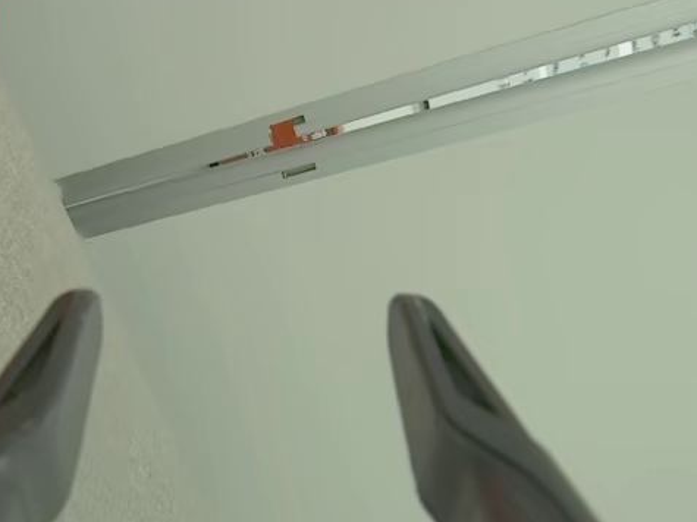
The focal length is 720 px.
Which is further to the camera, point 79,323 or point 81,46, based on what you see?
point 81,46

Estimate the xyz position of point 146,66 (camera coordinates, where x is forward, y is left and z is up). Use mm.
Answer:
(668, 192, 187)

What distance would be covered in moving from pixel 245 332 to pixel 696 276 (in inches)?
18.87

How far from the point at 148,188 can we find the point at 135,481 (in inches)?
15.38

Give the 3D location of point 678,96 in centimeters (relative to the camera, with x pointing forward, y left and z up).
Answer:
(73.4, -30.4, 15.5)

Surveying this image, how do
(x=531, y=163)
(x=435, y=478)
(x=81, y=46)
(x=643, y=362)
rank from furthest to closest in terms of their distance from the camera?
(x=643, y=362) > (x=531, y=163) > (x=81, y=46) > (x=435, y=478)

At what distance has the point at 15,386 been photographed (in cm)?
8.1

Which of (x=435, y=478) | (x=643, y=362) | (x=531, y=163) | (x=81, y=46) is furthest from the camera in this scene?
(x=643, y=362)

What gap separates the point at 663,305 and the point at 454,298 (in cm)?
22.5

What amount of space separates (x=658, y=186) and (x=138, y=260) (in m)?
0.534

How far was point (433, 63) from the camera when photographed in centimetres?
69.8

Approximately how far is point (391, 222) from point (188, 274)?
223mm

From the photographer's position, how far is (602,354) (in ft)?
2.809

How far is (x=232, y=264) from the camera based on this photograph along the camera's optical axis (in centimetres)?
76.7

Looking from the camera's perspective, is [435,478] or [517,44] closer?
[435,478]

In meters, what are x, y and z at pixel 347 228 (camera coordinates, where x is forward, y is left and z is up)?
(0.762, 0.003, 0.035)

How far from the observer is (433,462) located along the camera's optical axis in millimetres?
88

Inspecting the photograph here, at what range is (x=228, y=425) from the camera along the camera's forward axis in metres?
0.857

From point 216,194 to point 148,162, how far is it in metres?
0.076

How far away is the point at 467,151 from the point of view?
73.9 centimetres

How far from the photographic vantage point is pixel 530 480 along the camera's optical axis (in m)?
0.078

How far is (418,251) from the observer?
0.781 meters

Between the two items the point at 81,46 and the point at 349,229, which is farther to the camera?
the point at 349,229
